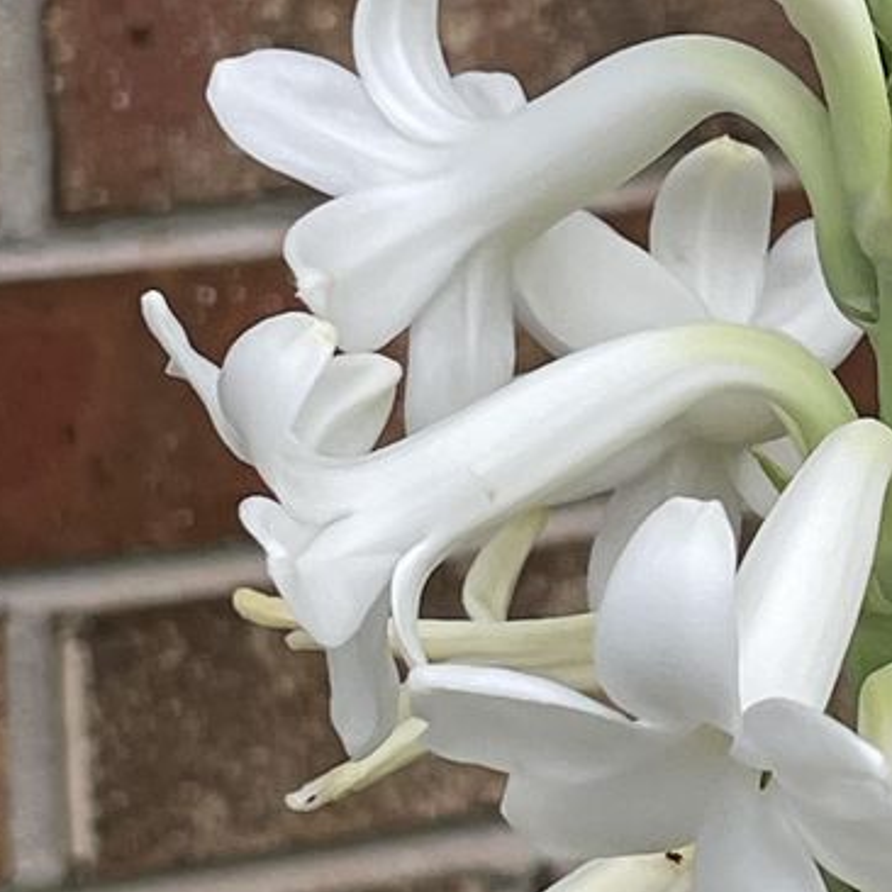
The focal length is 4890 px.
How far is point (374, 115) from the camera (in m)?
0.519
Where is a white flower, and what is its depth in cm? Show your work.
Location: (449, 464)
Edge pixels: (247, 510), (824, 371)
Apparent span = sqrt((824 - 247)**2 + (510 - 371)**2) = 594 px
Actual span ~ 6.0 cm
Distance = focal length * actual span / apparent span = 4890 * 6.0 / 594 = 49.4 cm
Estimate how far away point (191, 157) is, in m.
0.650
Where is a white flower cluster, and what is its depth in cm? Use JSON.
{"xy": [824, 513], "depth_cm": 49.0}
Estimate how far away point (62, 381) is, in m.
0.655
